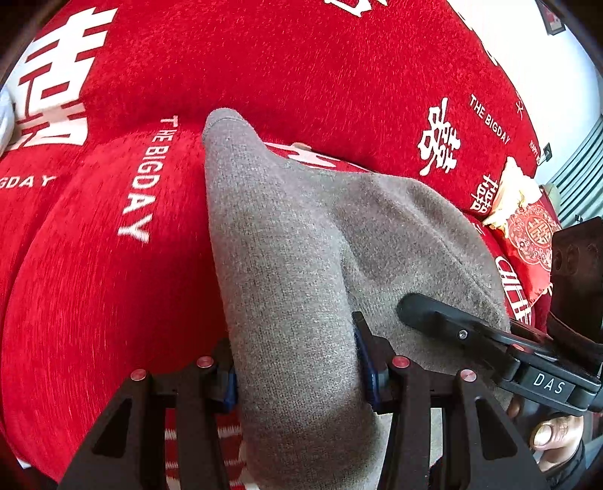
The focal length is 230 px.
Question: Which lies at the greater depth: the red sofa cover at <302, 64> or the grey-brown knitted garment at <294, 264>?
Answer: the red sofa cover

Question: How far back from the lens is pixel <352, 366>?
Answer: 82 millimetres

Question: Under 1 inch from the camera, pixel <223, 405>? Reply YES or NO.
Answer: NO

